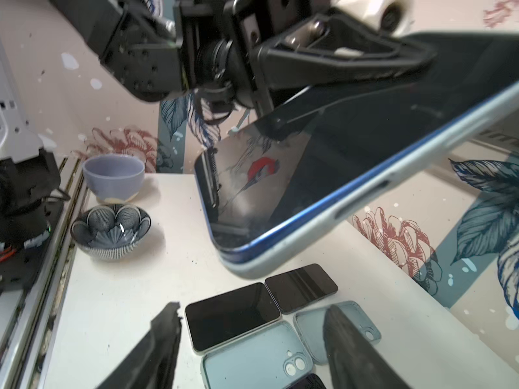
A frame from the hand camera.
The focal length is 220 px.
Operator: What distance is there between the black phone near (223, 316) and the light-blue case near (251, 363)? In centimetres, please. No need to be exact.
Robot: 7 centimetres
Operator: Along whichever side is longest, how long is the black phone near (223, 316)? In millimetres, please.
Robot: 143 millimetres
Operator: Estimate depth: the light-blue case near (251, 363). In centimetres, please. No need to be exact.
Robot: 30 centimetres
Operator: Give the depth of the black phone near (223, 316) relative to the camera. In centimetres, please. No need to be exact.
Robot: 34 centimetres
